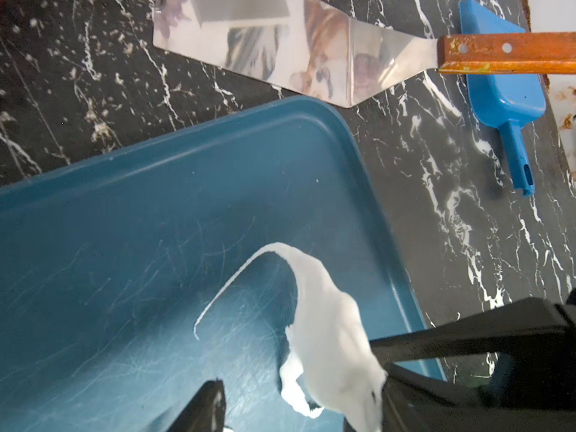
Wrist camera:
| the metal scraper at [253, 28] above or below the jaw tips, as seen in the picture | Above |
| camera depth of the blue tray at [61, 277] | 12.6 centimetres |
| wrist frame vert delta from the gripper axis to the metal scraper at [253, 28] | 11.4 centimetres up |
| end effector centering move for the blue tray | 10.4 centimetres left and 1.5 centimetres up |
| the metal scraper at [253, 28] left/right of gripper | Left |
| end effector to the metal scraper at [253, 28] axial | 15.4 centimetres |
